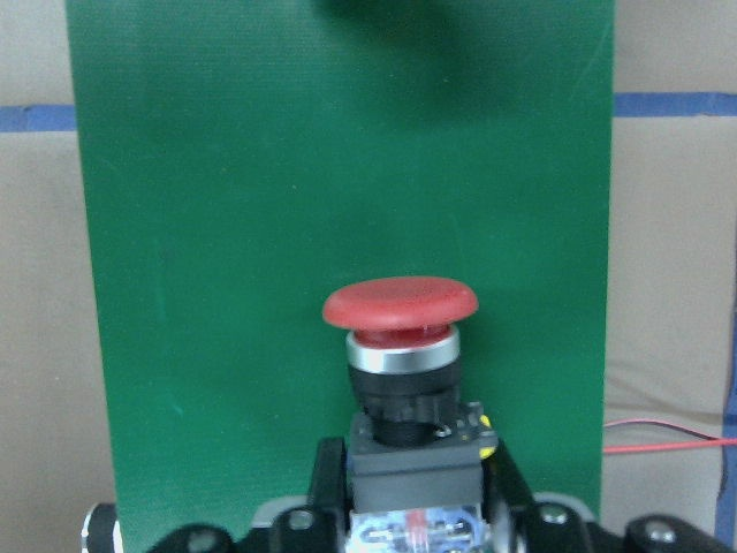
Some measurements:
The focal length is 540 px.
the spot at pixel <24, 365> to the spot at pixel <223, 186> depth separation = 8 centimeters
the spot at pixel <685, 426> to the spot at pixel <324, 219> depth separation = 9 centimeters
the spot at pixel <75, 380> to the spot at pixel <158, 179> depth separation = 8 centimeters
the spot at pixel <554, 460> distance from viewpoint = 17 centimeters
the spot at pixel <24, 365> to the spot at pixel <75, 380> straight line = 2 centimeters
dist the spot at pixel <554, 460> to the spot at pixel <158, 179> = 14 centimeters
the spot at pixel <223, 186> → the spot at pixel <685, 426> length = 23 centimeters
